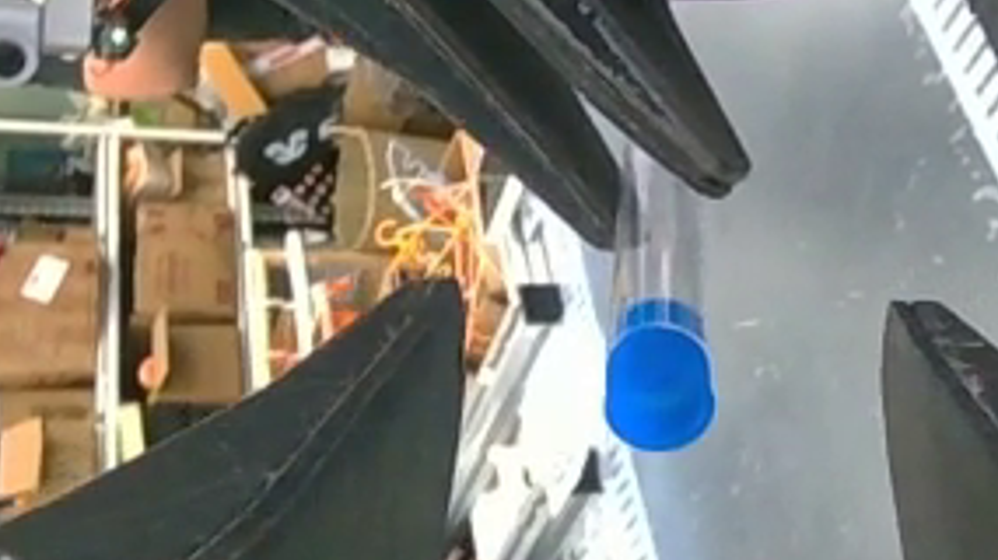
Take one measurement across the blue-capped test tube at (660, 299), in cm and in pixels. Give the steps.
Actual size ≈ 1.1 cm
Opposite edges: (614, 299), (702, 299)
Size in pixels = 702 - 614 = 88 px
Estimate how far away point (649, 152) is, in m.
0.198
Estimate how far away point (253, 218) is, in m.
4.136
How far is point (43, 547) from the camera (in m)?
0.074
